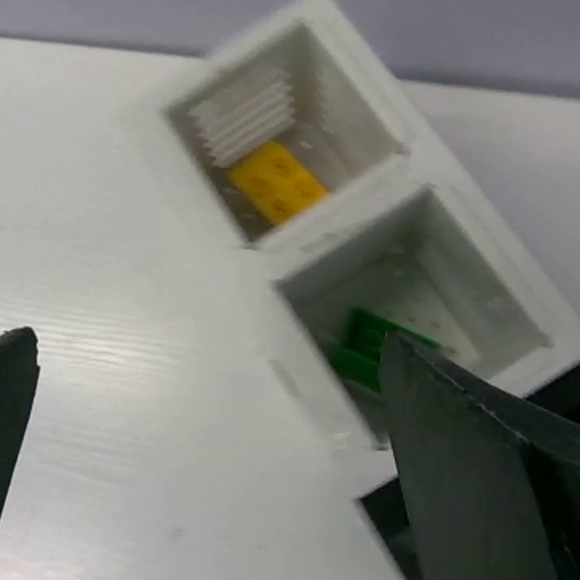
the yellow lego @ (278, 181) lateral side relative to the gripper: Right
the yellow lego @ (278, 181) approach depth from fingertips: 16.3 centimeters
